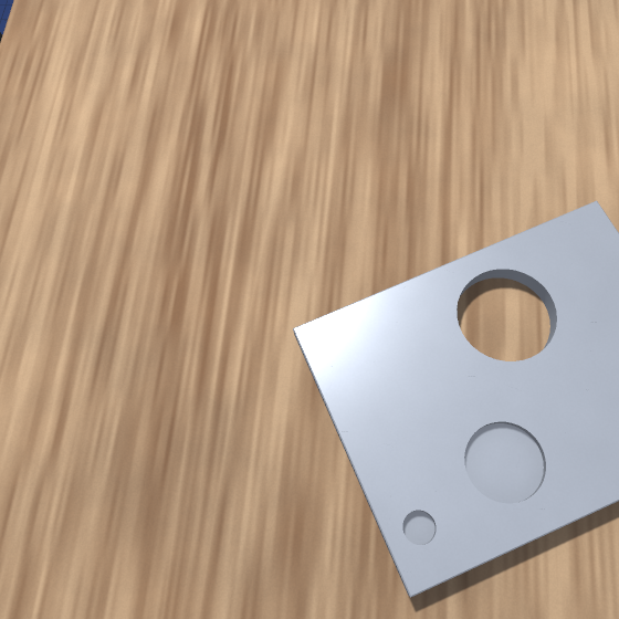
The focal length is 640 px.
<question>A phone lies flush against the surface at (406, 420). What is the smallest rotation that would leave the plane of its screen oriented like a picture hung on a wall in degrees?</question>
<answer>90</answer>
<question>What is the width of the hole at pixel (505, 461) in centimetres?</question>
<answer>3</answer>
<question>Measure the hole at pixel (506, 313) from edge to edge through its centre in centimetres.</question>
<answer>4</answer>
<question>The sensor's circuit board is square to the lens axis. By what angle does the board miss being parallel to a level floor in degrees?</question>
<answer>20</answer>
